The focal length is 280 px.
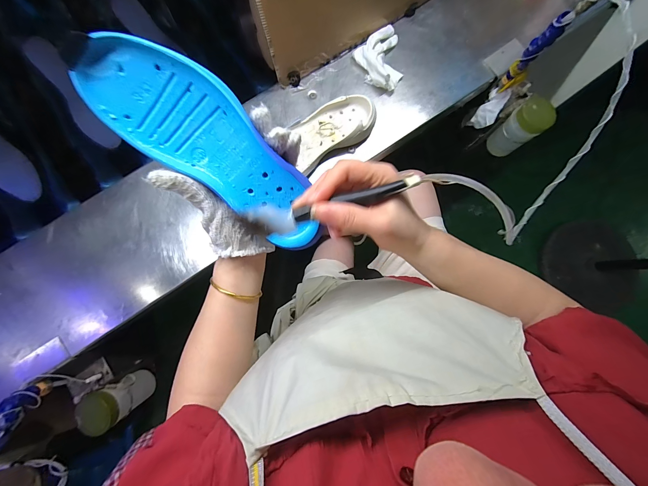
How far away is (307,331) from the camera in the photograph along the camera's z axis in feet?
0.898

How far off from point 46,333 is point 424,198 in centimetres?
77.6

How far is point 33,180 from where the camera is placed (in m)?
0.584

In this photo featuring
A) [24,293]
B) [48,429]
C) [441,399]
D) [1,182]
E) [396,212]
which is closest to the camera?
[441,399]

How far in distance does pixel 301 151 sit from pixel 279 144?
26.6 centimetres

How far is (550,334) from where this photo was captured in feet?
0.767

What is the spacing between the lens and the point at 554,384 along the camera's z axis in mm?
181

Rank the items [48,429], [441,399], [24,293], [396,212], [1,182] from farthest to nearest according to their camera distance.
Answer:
[48,429], [1,182], [24,293], [396,212], [441,399]

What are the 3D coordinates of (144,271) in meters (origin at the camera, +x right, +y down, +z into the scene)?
(-0.337, 0.054, 0.522)

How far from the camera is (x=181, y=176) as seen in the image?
253mm

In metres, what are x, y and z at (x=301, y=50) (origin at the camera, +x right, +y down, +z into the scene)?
(-0.042, -0.356, 0.513)

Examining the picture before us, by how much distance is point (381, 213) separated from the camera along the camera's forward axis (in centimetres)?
23.1

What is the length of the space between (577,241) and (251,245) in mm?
1481

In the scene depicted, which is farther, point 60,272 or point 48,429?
point 48,429

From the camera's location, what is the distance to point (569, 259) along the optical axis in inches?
45.56

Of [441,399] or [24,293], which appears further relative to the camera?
[24,293]

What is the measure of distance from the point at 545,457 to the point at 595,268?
144.0 cm

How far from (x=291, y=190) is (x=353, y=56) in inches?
17.09

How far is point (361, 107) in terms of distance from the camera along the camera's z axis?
1.717 feet

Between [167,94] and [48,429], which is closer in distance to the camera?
[167,94]

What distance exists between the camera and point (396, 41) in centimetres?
56.8

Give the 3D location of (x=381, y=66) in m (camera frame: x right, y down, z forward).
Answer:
(0.113, -0.345, 0.542)

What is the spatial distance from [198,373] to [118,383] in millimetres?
417
